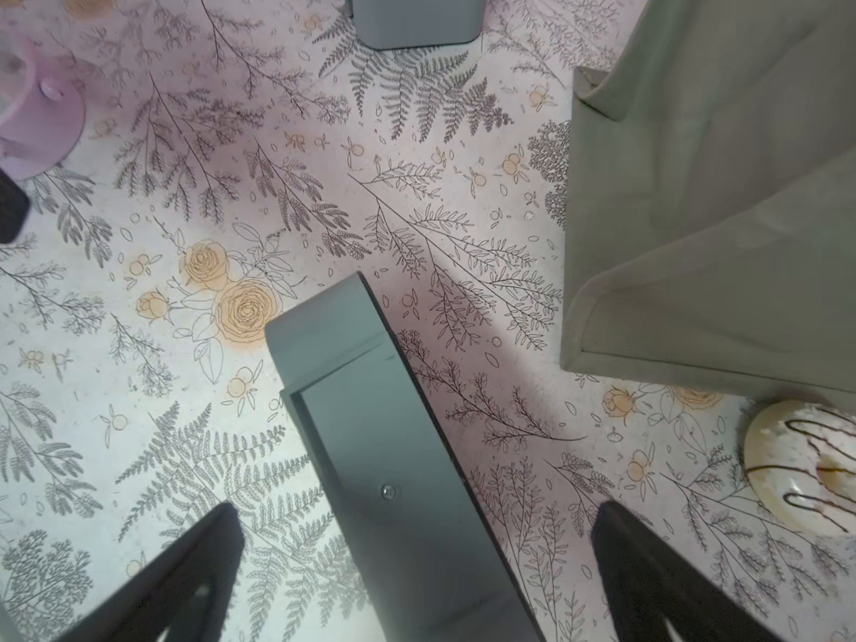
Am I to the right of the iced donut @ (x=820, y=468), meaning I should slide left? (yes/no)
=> no
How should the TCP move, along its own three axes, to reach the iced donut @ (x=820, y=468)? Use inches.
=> right 9.4 inches, down 3.3 inches, forward 3.8 inches
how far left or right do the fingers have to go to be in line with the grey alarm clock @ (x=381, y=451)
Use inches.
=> left 0.5 inches
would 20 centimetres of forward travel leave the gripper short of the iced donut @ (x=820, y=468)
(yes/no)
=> no
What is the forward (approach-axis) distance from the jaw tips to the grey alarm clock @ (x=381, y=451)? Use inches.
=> 1.0 inches
